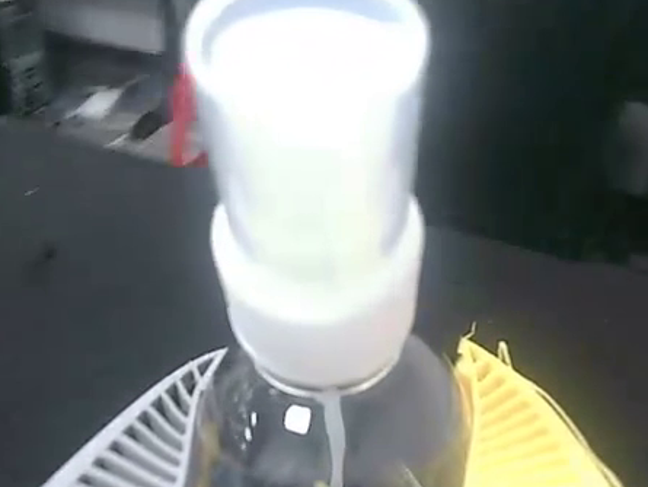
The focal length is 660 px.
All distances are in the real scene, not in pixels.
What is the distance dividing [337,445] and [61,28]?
1.999 metres

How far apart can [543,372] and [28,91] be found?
1.796m

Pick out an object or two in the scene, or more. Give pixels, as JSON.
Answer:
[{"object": "white spray cap", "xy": [312, 172]}]

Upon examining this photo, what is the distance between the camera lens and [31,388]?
0.314m

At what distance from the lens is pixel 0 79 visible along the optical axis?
165.5 centimetres

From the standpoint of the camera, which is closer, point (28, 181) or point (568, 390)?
point (568, 390)

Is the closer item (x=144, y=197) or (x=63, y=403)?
(x=63, y=403)

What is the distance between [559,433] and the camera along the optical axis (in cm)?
9.9

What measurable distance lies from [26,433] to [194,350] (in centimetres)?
8.4

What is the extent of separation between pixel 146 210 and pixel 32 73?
1.584 m

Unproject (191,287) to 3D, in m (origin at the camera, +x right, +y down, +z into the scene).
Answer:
(-0.076, 0.025, 0.379)

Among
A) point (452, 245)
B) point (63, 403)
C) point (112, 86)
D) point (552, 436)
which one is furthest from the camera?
point (112, 86)

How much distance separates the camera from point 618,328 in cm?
36.1

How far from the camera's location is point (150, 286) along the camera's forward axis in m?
0.378

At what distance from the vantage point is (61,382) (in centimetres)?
31.8

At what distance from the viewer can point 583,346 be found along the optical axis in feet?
1.146

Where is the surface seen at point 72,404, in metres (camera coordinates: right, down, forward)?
(-0.116, 0.074, 0.307)

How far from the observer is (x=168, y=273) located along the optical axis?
15.28 inches
